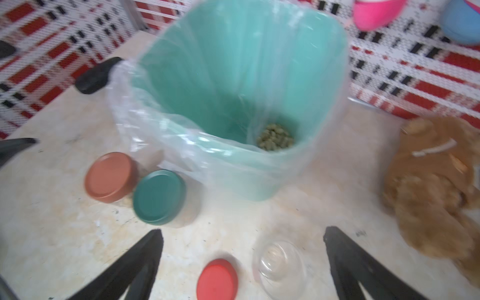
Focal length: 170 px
end effector advance needed to reach the empty jar near (282, 267) ... 12 cm
Cam view up-or-down from the gripper's centerline for the empty jar near (282, 267) ... Down
the empty jar near (282, 267) offset left or right of the jaws ... Right by 7 cm
